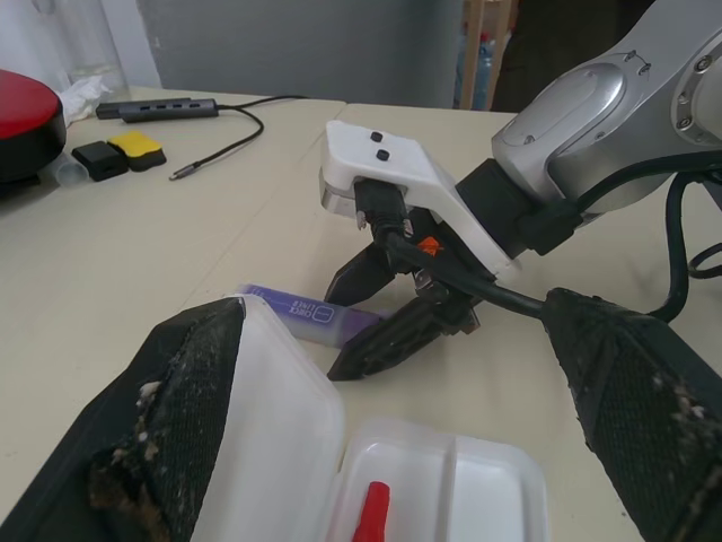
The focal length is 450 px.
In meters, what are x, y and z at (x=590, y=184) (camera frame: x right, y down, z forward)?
(0.098, -0.038, 0.189)

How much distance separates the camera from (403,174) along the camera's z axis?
186mm

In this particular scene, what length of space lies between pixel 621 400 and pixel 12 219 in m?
0.49

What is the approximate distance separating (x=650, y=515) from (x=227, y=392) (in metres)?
0.08

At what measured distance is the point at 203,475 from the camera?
74 millimetres

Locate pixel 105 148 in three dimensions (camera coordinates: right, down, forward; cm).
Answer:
(-26.7, -13.1, 46.0)

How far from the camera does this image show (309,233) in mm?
365

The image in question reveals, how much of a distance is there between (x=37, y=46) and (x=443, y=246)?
1.983 ft

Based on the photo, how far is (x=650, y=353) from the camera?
0.07 meters

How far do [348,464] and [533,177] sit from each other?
15.6 cm

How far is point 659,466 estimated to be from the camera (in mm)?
65

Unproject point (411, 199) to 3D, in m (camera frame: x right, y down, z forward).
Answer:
(0.022, -0.032, 0.192)

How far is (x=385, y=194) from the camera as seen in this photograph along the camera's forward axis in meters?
0.18

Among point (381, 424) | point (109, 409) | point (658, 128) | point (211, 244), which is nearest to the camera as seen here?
point (109, 409)

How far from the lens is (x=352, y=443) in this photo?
217 millimetres

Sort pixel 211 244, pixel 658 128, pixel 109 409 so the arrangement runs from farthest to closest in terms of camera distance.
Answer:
pixel 211 244 > pixel 658 128 > pixel 109 409

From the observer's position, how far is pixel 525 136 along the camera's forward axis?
198mm

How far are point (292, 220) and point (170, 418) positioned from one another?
0.33 meters

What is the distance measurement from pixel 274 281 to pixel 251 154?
0.735 ft

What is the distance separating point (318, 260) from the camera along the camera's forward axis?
13.17 inches

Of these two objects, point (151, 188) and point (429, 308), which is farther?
point (151, 188)

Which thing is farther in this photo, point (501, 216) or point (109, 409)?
point (501, 216)

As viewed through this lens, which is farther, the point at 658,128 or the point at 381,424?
the point at 381,424
